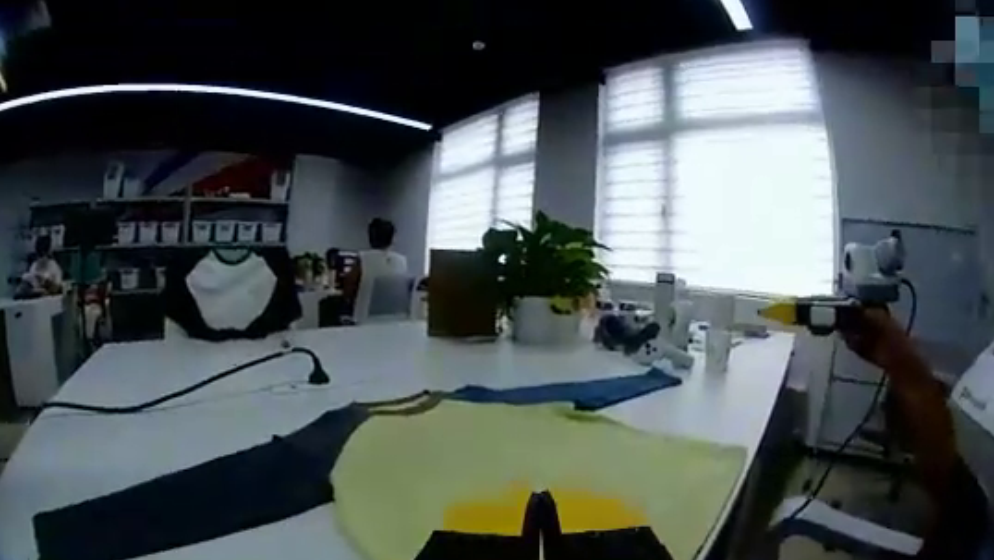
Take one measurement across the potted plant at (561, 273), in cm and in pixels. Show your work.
Actual size ≈ 29.8 cm
Edges: (498, 292), (599, 262)
Size in pixels = √((599 − 498)² + (292 − 262)²) = 105 px
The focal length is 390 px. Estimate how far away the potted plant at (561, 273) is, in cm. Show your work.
Distance from the camera = focal length × actual size / size in pixels = 390 × 29.8 / 105 = 110.7 cm
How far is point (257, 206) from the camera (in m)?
3.785
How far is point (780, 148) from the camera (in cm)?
195.1
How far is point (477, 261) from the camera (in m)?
1.124
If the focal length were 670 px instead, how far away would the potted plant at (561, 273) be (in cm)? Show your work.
Distance from the camera = focal length × actual size / size in pixels = 670 × 29.8 / 105 = 190.2 cm
